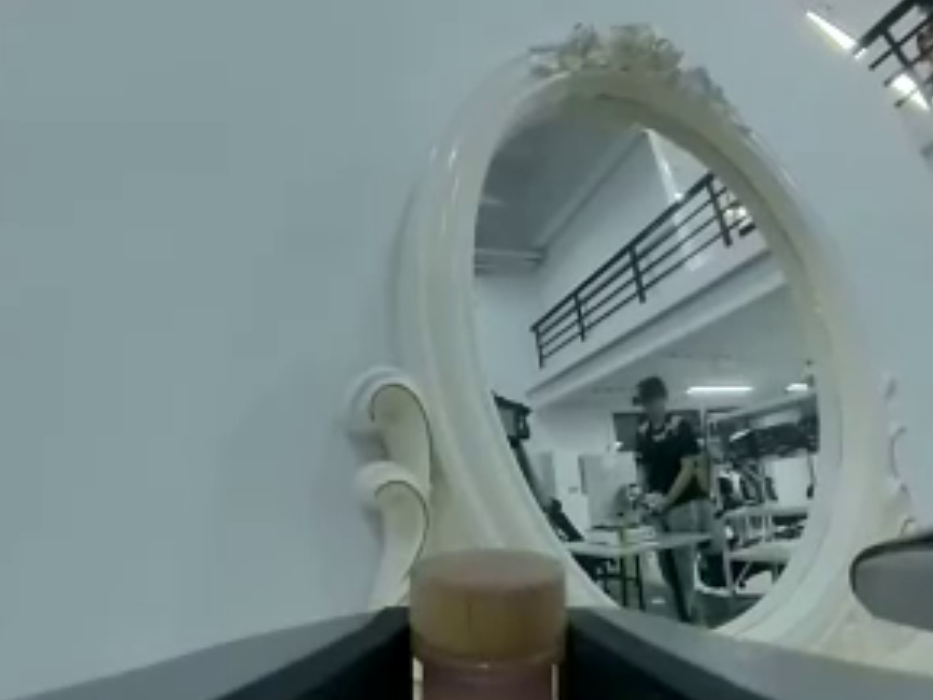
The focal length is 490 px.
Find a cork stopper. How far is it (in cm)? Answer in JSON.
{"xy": [479, 604], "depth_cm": 9.0}
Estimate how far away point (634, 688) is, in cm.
7.9
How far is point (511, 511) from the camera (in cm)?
31.1
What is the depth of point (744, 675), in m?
0.071
